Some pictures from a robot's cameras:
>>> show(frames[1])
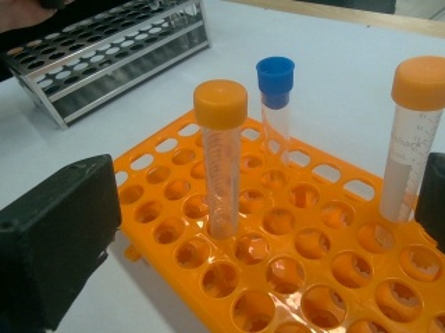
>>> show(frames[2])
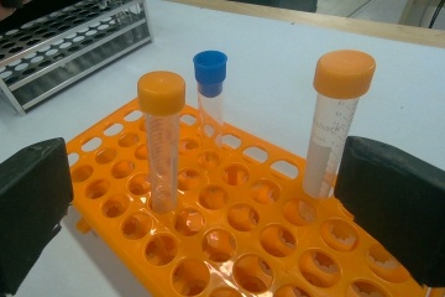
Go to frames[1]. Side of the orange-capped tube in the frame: right.
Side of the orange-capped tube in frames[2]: right.
